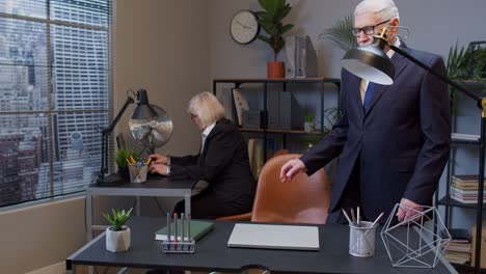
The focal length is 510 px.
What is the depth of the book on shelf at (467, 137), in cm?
352.1
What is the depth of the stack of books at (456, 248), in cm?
350.6
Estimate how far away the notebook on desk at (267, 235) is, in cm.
178.2
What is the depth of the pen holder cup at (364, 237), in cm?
161.1
